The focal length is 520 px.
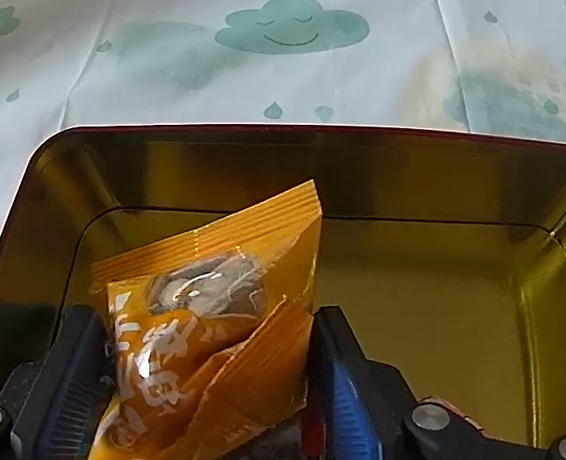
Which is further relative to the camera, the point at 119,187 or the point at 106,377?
the point at 119,187

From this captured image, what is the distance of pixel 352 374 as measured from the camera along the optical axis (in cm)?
8.8

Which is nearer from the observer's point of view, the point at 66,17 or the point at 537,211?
the point at 537,211

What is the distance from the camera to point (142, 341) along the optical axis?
0.315 ft

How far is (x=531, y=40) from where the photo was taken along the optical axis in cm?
22.1

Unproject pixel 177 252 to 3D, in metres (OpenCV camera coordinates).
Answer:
(-0.024, 0.005, 0.115)

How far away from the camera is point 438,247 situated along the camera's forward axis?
17.2 centimetres

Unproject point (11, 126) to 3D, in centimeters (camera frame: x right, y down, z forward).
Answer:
(-12.0, -4.5, 20.3)

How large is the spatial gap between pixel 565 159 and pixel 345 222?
0.251ft

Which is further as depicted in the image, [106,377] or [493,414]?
[493,414]

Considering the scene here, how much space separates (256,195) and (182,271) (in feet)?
0.193

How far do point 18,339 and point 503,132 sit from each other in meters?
0.190

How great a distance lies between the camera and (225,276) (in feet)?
0.348

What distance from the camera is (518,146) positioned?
13.0 centimetres

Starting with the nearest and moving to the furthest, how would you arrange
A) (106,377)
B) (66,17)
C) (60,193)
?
(106,377)
(60,193)
(66,17)

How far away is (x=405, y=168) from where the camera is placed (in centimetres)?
14.4

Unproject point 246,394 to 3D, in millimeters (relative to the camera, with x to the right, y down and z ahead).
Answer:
(-6, 33, 99)

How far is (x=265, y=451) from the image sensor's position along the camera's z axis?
117 millimetres

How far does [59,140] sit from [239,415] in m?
0.089

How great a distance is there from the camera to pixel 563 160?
0.131 m

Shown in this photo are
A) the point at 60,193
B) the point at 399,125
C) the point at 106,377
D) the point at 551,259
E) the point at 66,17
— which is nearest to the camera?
the point at 106,377

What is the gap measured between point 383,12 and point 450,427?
0.207m

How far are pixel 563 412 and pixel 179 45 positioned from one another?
21.5 centimetres
